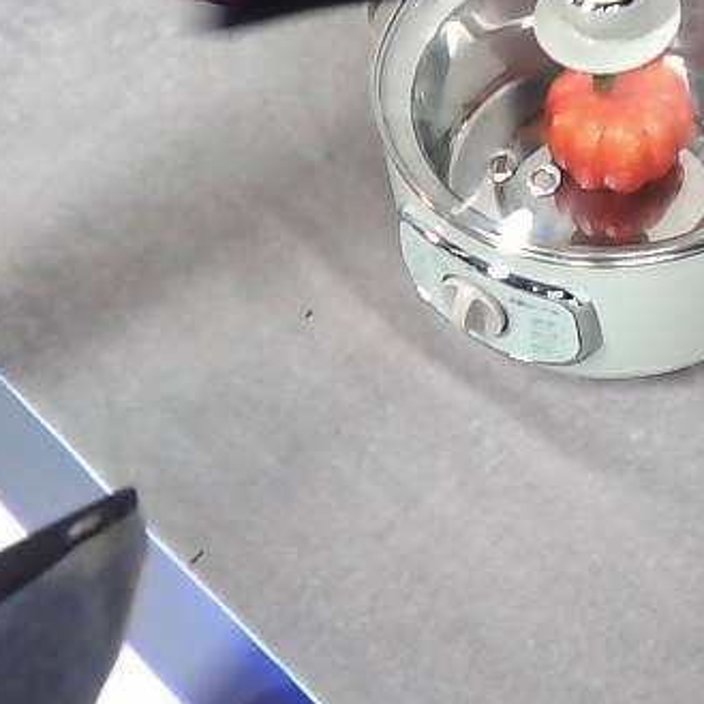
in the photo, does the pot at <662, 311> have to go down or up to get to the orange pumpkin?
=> up
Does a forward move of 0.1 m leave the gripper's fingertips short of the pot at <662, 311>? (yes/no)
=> yes
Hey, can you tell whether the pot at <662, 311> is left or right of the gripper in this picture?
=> right
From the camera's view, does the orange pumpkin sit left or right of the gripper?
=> right
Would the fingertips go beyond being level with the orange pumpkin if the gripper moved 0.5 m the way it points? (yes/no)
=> yes
